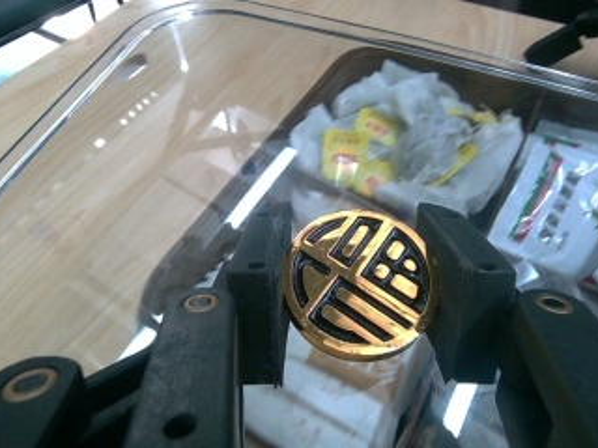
pixel column 4, row 155 depth (from camera) (mm) = 329
direct distance pixel column 107, row 234–pixel column 245, row 340 (mm) = 237
less depth (pixel column 245, row 340 vs pixel column 449, row 83) = pixel column 245, row 340
